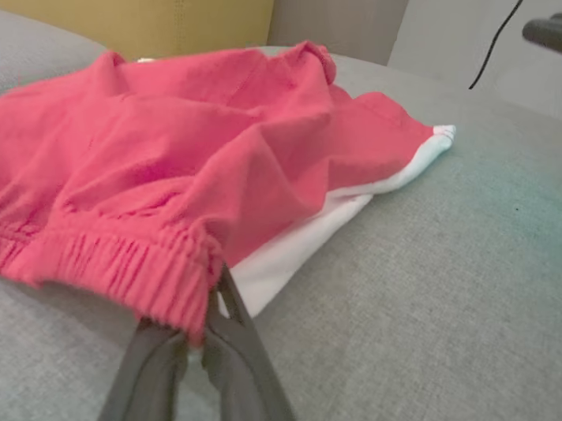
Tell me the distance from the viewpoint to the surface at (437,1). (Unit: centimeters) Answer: Looks like 93.1 cm.
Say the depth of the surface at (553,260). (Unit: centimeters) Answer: Around 23.4 cm.
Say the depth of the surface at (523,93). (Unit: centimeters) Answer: Maybe 94.2 cm.
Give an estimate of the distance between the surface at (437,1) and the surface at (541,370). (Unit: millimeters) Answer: That's roughly 944 mm.
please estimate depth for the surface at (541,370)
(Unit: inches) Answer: Roughly 6.6 in.
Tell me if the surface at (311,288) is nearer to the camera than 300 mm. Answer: yep
